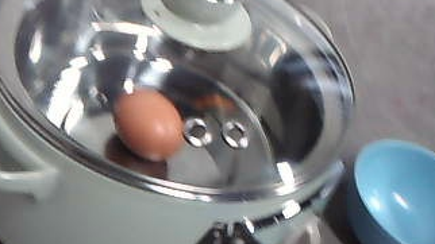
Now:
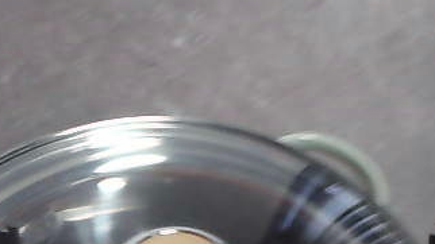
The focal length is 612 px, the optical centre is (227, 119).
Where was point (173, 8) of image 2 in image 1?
out of view
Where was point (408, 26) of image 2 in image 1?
[389, 19]
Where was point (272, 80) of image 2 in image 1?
hidden
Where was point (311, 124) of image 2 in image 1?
hidden
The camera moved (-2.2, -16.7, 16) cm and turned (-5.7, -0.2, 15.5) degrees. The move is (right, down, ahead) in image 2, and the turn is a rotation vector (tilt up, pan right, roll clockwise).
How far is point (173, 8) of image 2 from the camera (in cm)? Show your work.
Same point in image 1: out of view, so can't triangulate
Depth: about 60.4 cm
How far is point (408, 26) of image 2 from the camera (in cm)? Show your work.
Same point in image 1: (389, 19)
Lens distortion: small
Without the rotation = (389, 19) rotated by (5.7, 0.2, -15.5) degrees = (354, -86)
Parallax in y = -86 - 26 = -112 px
Pixels from centre = -86 - 119 = -205 px
Depth = (focal length * move down - pixels from centre * move ahead) / parallax = (612 * (-16.7) - (-205) * 16) / (-112) = (-10220.4 - (-3280)) / (-112) = -6940.4 / (-112) = 62.0 cm
